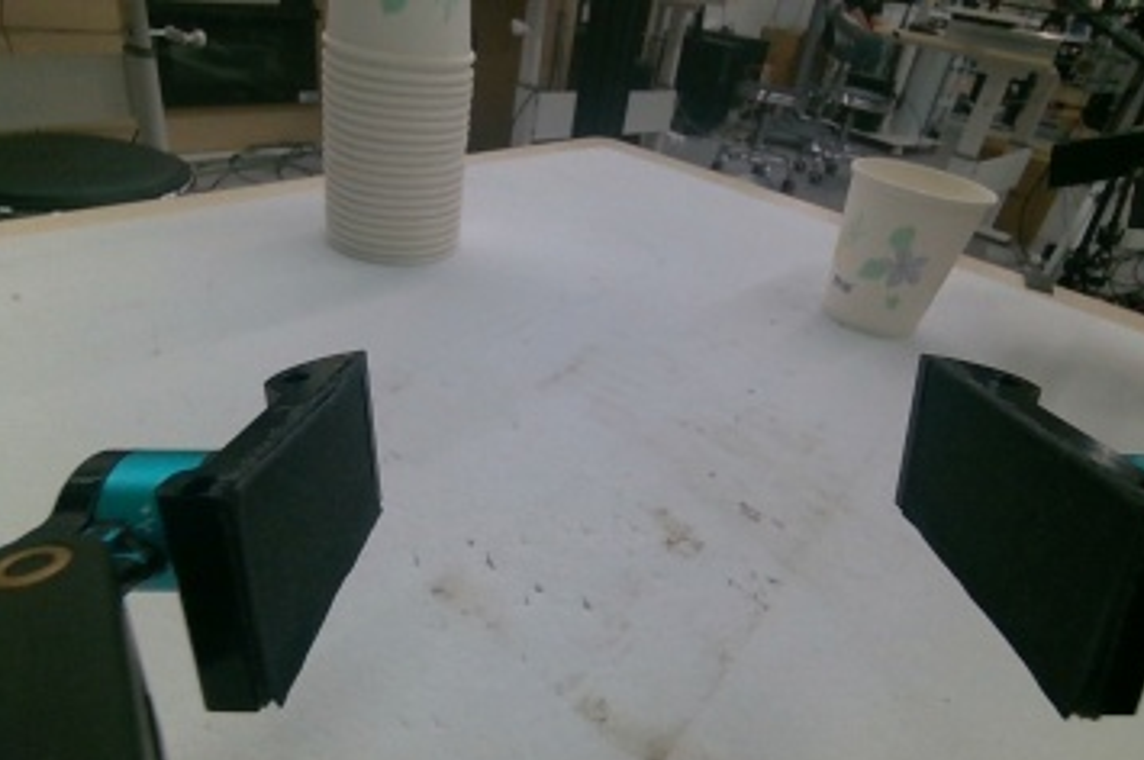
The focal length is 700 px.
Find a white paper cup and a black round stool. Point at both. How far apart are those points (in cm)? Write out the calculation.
White paper cup: at (916, 207), depth ~ 34.0 cm
Black round stool: at (20, 175), depth ~ 92.8 cm
Difference in the image plane ~ 93.1 cm
Depth difference = 92.8 - 34.0 = 58.8 cm
Straight-line distance = sqrt(difference in the image plane**2 + depth difference**2) = sqrt(93.1**2 + 58.8**2) = 110.1 cm
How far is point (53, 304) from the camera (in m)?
0.282
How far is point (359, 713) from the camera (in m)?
0.158
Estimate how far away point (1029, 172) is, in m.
2.834
